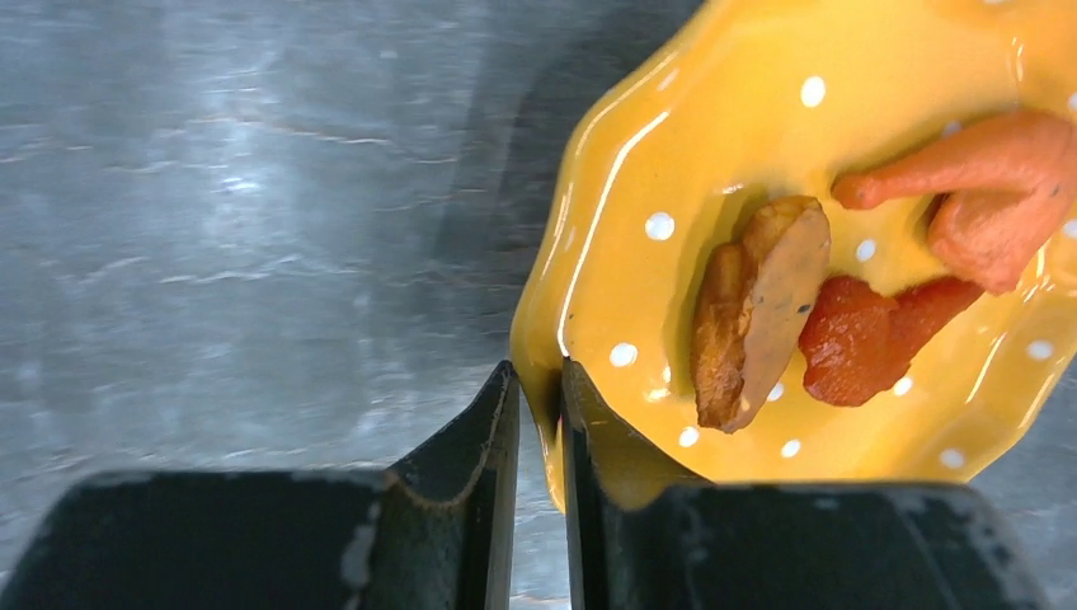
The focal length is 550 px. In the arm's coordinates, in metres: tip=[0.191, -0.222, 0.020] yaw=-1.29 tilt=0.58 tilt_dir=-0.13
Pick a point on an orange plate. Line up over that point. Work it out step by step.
Orange plate: pixel (711, 167)
Spot straight below the gripper: (538, 377)
Offset right in the picture ~ 0.048 m
Offset up in the picture ~ 0.054 m
Picture right, in the arm's axes = (cos(yaw), sin(yaw)) = (cos(-1.29), sin(-1.29)) = (0.277, -0.961)
Picture up, in the arm's axes = (-sin(yaw), cos(yaw)) = (0.961, 0.277)
Move = offset right * picture right + offset up * picture up = 0.048 * (0.277, -0.961) + 0.054 * (0.961, 0.277) = (0.065, -0.031) m
Target = tip + move = (0.191, -0.222) + (0.065, -0.031) = (0.256, -0.253) m
Length of the move = sqrt(0.065**2 + (-0.031)**2) = 0.072 m
Lined up before the move (within 0.02 m)? 0.072 >= 0.02, so no
